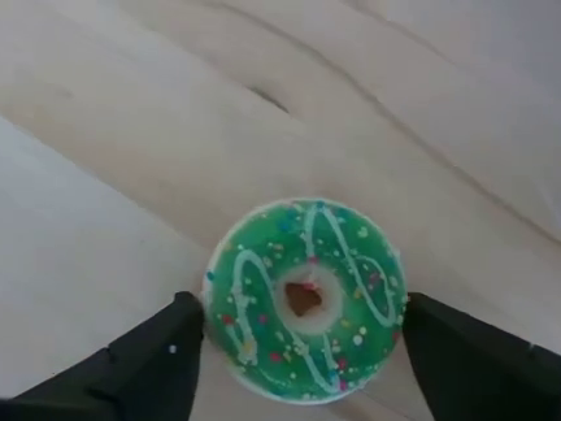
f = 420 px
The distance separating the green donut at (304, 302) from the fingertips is 1.2 centimetres.
